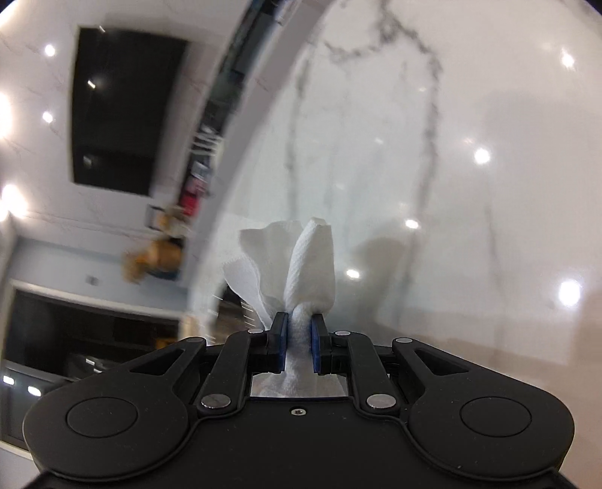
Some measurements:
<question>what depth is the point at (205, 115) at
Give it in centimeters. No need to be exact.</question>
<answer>159cm.</answer>
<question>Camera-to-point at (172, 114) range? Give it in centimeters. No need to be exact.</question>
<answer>153cm.</answer>
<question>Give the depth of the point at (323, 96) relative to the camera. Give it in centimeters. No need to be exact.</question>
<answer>29cm.</answer>
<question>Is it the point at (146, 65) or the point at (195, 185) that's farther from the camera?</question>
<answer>The point at (195, 185).</answer>
